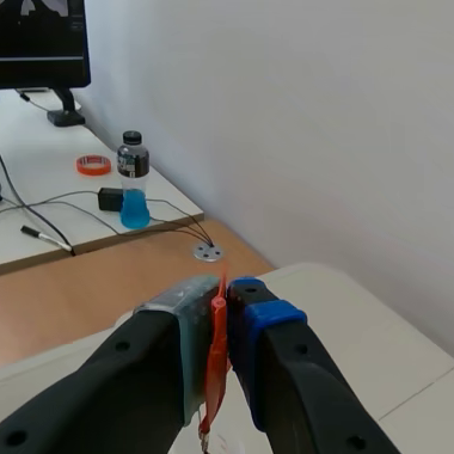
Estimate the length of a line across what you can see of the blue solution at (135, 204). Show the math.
Real span ≈ 9.5 cm
Edge pixels: (135, 189), (135, 228)
Span in pixels = 228 − 189 = 39 px
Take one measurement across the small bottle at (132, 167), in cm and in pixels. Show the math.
Real span ≈ 23.2 cm
Edge pixels: (132, 131), (134, 228)
Span in pixels = √((134 − 132)² + (228 − 131)²) = 97 px
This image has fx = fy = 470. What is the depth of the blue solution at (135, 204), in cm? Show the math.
Distance = focal length × real span / span in pixels = 470 × 9.5 / 39 = 114.5 cm
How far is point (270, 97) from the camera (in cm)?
93.5
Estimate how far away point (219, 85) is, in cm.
105.6
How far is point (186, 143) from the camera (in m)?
1.244
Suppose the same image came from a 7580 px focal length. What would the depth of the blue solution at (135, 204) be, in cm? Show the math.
Distance = focal length × real span / span in pixels = 7580 × 9.5 / 39 = 1846.4 cm
